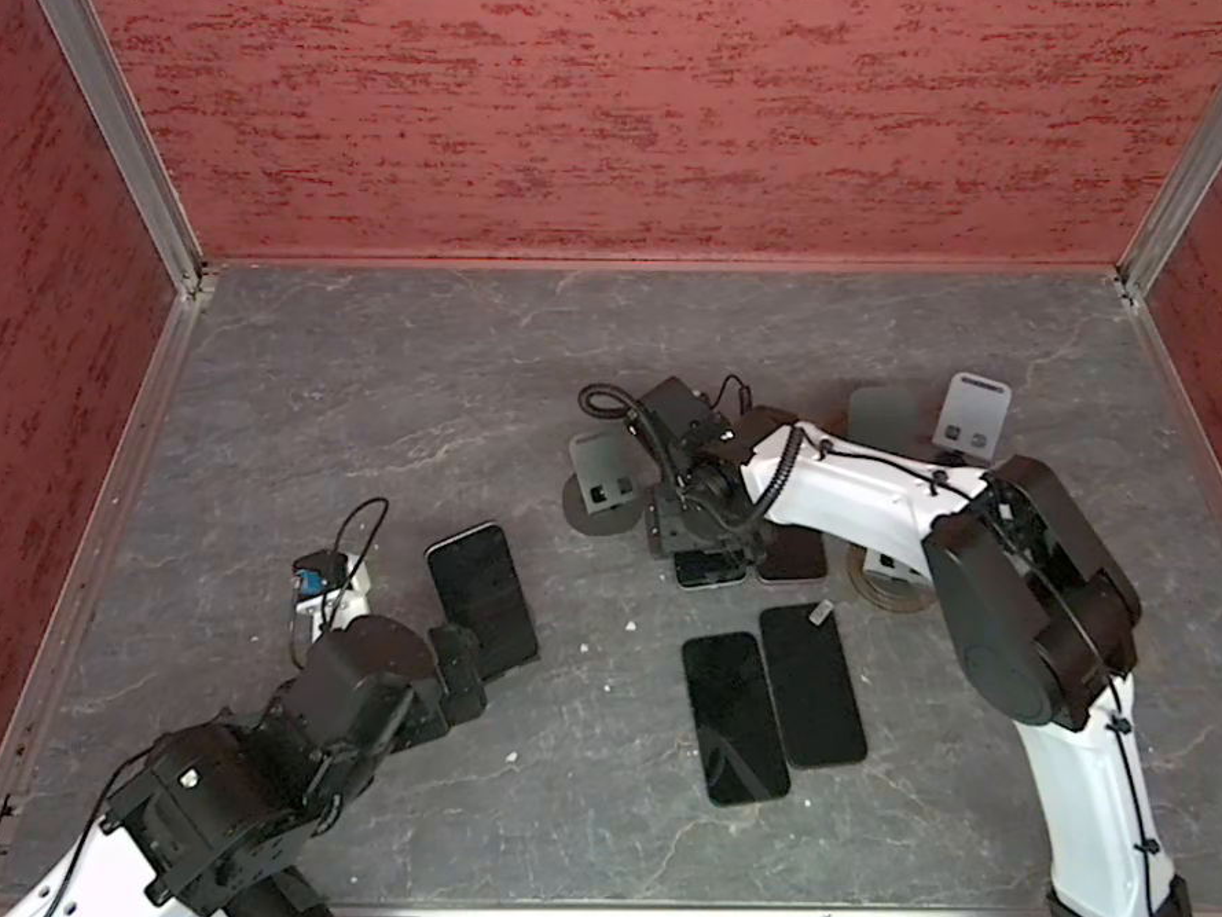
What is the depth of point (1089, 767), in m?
0.583
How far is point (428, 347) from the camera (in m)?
1.156
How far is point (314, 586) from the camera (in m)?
0.673
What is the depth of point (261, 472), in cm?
104.6
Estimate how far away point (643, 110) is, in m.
1.084
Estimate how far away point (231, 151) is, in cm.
113.9
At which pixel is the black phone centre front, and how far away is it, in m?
(813, 675), 0.903 m
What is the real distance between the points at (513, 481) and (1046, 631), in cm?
59.8
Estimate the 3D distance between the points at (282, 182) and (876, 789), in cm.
90.3
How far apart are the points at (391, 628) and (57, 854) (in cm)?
44.8
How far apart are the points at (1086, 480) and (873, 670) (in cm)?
33.2
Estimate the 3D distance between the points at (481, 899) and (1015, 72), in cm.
94.0
